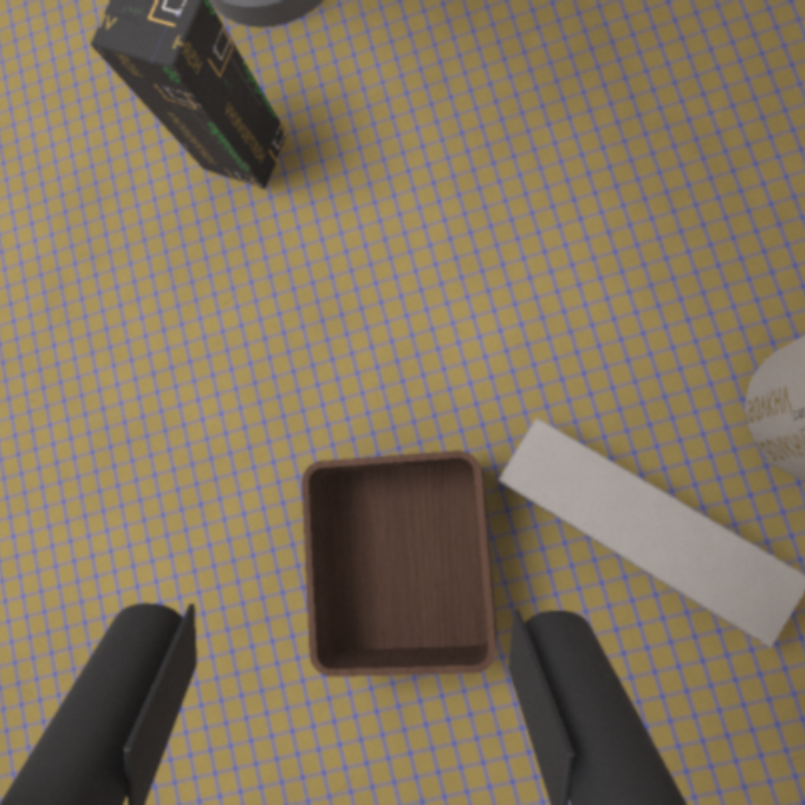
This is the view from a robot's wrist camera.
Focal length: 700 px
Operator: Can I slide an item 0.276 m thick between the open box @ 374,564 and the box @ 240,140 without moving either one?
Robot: No.
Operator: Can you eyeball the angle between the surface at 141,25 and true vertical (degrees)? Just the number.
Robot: 90
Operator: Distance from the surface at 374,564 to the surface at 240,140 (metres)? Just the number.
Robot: 0.217
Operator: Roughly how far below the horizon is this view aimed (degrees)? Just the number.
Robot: 79
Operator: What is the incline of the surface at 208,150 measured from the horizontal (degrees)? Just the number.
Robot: 90
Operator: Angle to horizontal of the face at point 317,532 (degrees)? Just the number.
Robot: 89
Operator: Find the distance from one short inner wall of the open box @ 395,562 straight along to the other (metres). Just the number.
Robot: 0.086
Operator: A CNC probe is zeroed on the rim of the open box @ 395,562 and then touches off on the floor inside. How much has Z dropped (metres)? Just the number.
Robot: 0.040
